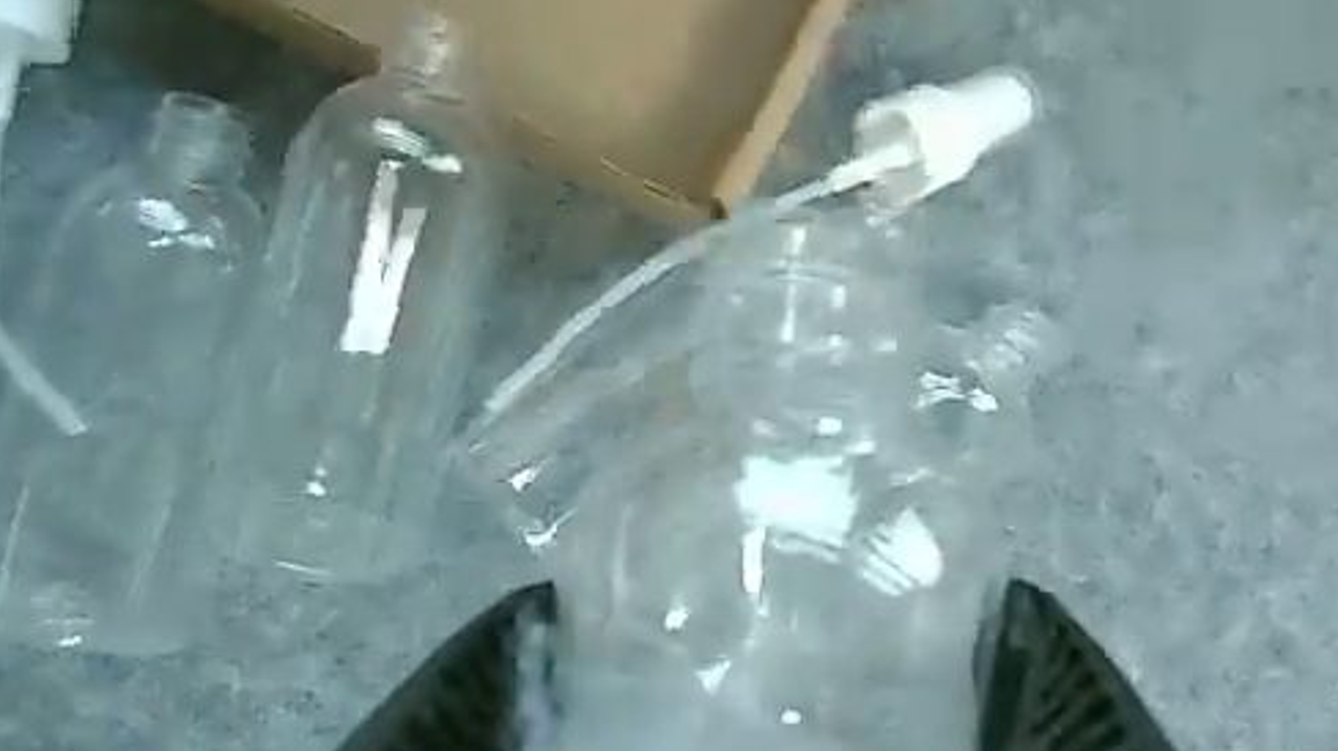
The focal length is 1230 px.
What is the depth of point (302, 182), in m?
0.241
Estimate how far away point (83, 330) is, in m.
0.263
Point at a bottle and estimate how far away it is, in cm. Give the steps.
Location: (83, 552)
Opposite edges: (64, 646), (156, 111)
Apparent span = sqrt((156 - 64)^2 + (646 - 111)^2) = 543 px
Actual span ≈ 11.5 cm
Depth = focal length * actual span / apparent span = 1230 * 11.5 / 543 = 26.0 cm
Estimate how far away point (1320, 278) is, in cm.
31.2
